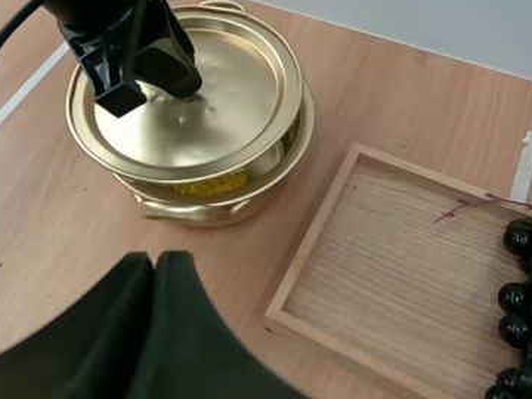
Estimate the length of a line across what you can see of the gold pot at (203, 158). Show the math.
True span ~ 15.5 cm
Edge pixels: (112, 173), (296, 61)
Apparent span = sqrt((296 - 112)**2 + (173 - 61)**2) = 215 px
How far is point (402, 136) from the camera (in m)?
0.49
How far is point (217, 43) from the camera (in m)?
0.45
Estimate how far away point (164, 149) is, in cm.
38.2
